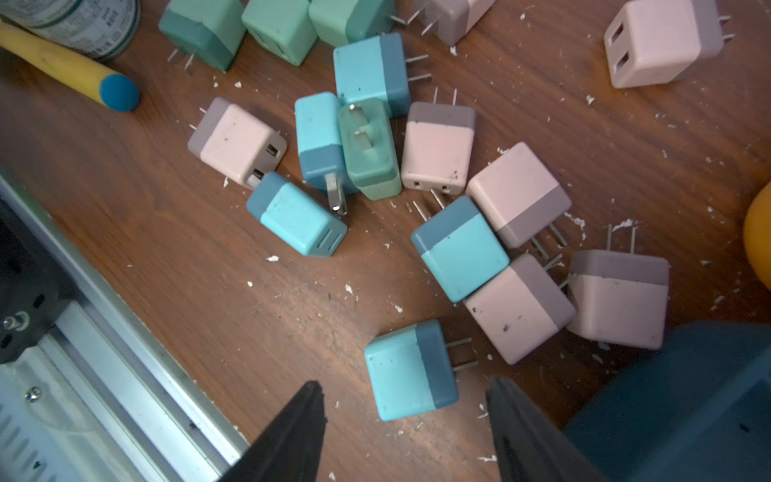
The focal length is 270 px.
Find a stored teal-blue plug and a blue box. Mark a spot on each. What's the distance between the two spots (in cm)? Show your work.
Stored teal-blue plug: pixel (279, 205), depth ≈ 16.0 cm
Blue box: pixel (408, 358), depth ≈ 15.8 cm
Offset in the image plane ≈ 11.4 cm
Depth offset = 16.0 - 15.8 = 0.2 cm
Distance = √(offset in the image plane² + depth offset²) = √(11.4² + 0.2²) = 11.4 cm
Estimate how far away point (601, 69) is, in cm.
19.9
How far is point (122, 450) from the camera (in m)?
0.19
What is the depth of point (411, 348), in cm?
15.9
